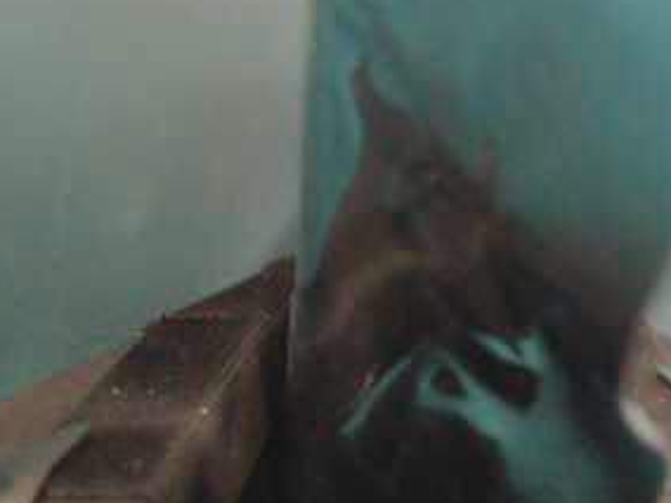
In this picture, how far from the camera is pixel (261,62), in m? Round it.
0.18 meters.
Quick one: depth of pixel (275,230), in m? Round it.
0.17 meters.
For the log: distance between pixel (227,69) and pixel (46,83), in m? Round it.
0.02 meters.
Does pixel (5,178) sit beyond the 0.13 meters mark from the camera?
Yes.
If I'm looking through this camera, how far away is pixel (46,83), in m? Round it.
0.17 meters.
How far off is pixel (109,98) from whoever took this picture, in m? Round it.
0.17 meters.
